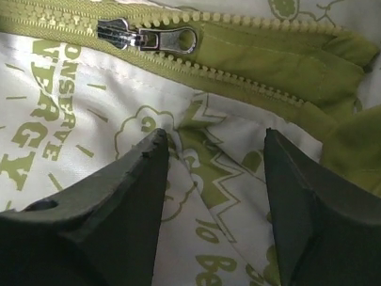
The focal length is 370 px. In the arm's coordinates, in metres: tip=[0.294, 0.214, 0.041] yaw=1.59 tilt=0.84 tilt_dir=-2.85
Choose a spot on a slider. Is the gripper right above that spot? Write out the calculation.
Slider: pixel (129, 36)
Where the gripper would land: (216, 138)
Offset right in the image ~ -0.024 m
Offset up in the image ~ 0.039 m
Image right, in the arm's axes = (cos(yaw), sin(yaw)) = (cos(1.59), sin(1.59)) = (-0.019, 1.000)
Image up, in the arm's axes = (-sin(yaw), cos(yaw)) = (-1.000, -0.019)
Move = offset right * image right + offset up * image up = -0.024 * (-0.019, 1.000) + 0.039 * (-1.000, -0.019) = (-0.039, -0.025) m
Goal = tip + move = (0.294, 0.214) + (-0.039, -0.025) = (0.255, 0.189) m
Length of the move = sqrt((-0.039)**2 + (-0.025)**2) = 0.046 m
Lined up (within 0.02 m)? 0.046 >= 0.02, so no
